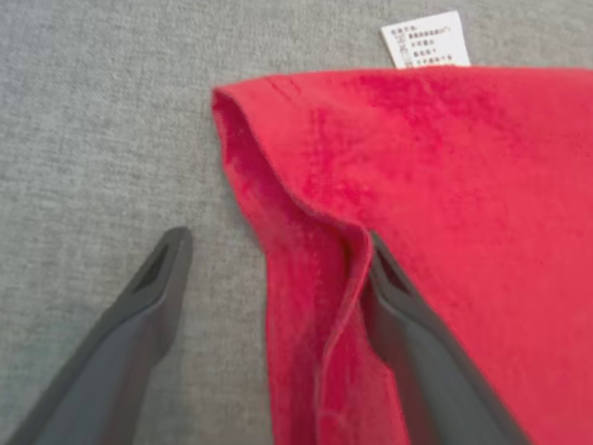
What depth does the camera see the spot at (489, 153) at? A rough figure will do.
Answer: 121 mm
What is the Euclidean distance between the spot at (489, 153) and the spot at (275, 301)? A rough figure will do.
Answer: 77 mm
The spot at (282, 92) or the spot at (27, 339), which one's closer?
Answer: The spot at (27, 339)
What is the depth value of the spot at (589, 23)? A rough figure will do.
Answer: 157 mm
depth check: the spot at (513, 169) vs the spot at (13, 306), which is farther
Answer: The spot at (513, 169)
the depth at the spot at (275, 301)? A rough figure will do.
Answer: 98 mm
